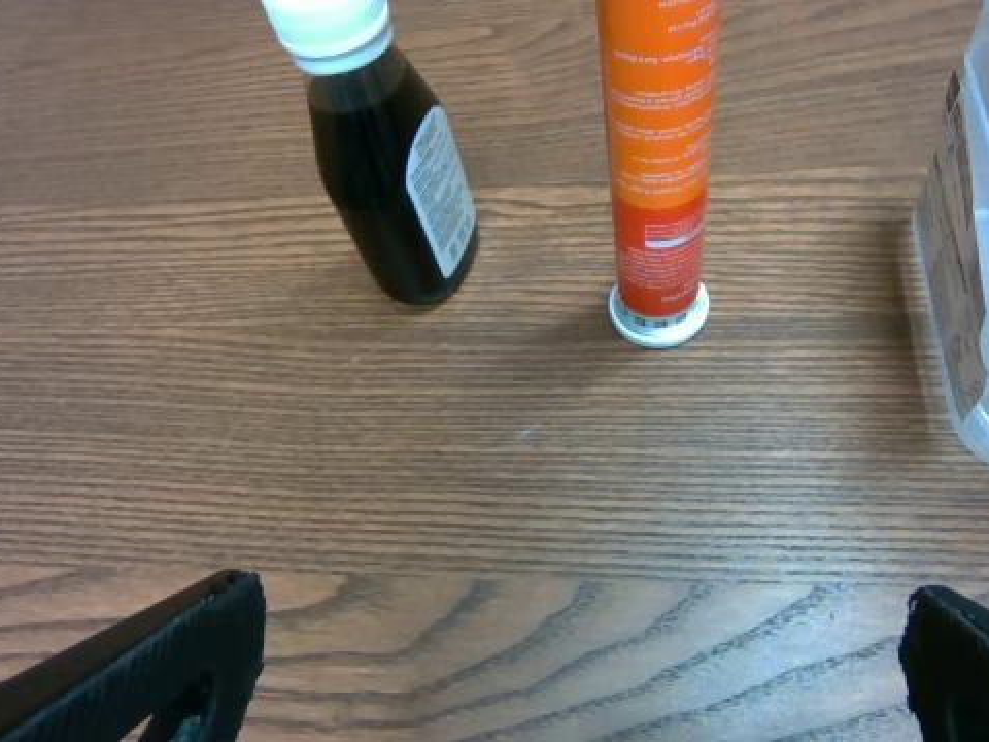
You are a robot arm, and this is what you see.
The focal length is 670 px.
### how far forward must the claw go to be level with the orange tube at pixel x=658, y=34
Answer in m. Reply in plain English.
The gripper's remaining advance to be level with the orange tube at pixel x=658, y=34 is 0.084 meters.

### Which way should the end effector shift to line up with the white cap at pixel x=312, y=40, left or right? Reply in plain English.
The side of the gripper that the white cap at pixel x=312, y=40 is on is the left.

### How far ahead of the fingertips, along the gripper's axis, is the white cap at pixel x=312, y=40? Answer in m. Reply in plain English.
Ignoring sideways offset, the white cap at pixel x=312, y=40 is ahead of the fingertips along the tool axis by 0.118 meters.

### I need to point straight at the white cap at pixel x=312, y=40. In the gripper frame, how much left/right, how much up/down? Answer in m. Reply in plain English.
The sideways and vertical offset from the gripper's axis to the white cap at pixel x=312, y=40 is 0.068 meters to the left and 0.074 meters up.

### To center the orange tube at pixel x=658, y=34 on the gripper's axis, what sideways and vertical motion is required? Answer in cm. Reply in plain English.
In the tool frame, pointing the fingers straight at the orange tube at pixel x=658, y=34 calls for a shift of 1.6 centimeters to the right and 7.5 centimeters up.

